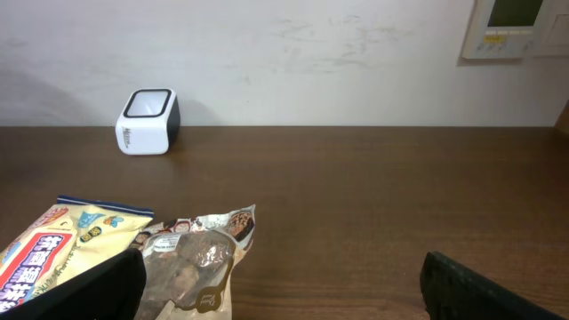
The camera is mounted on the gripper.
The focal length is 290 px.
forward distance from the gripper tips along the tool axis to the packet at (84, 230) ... 167 mm
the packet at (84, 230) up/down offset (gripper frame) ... Down by 121 mm
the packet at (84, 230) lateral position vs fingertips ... Left by 207 mm
